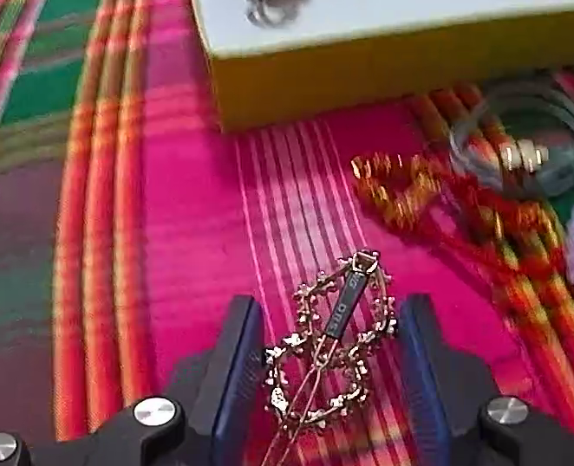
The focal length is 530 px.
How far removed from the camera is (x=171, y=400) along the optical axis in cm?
8.3

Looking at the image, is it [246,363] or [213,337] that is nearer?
[246,363]

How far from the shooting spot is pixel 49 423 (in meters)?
0.129

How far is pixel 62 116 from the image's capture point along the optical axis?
7.84 inches

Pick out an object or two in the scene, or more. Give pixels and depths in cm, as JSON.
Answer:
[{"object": "gold filigree hair clip", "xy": [327, 360], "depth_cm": 12.5}, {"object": "gold clasp", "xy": [522, 144], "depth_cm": 15.8}]

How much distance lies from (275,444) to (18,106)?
174mm

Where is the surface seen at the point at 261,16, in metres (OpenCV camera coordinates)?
(-0.013, -0.097, 0.227)

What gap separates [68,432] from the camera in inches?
5.03

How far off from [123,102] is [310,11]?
0.094 metres

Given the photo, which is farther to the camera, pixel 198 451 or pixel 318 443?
pixel 318 443

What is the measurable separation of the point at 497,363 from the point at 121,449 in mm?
99

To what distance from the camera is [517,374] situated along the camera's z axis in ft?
0.422

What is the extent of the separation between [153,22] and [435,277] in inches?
7.00

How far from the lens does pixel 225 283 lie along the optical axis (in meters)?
0.152

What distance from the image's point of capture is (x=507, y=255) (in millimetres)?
149

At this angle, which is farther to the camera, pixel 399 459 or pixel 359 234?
pixel 359 234

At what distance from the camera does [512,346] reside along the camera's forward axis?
0.134 m

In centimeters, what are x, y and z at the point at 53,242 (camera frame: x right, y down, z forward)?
(-7.7, 0.5, 16.4)
